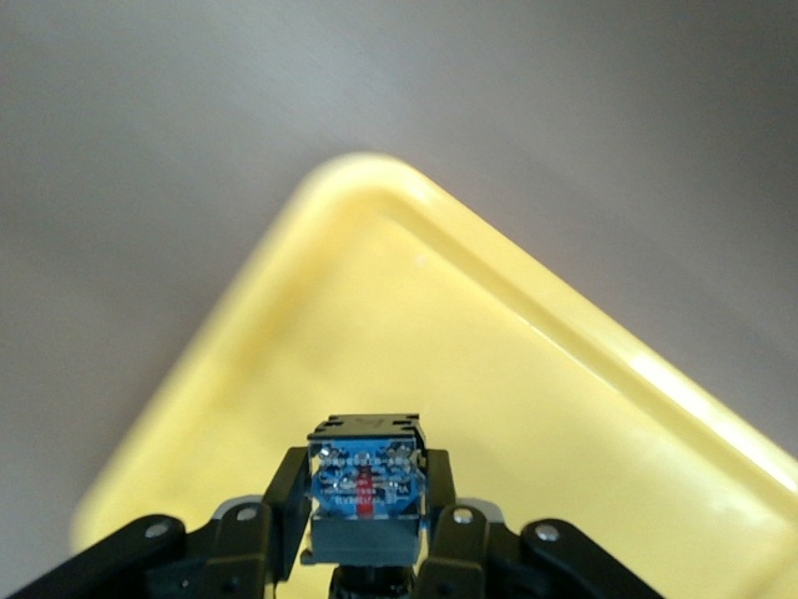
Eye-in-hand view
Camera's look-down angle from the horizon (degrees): 82
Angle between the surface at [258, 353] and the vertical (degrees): 71
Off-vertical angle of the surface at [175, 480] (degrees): 27
